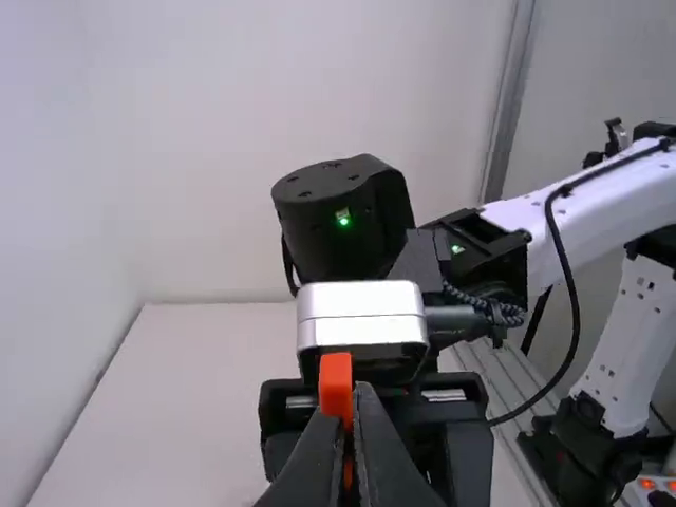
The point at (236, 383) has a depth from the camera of 0.74 m.
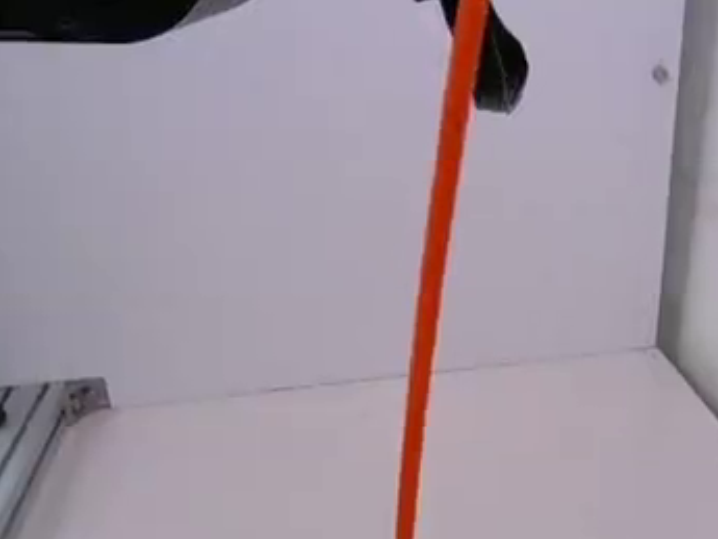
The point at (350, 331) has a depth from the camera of 0.87 m.
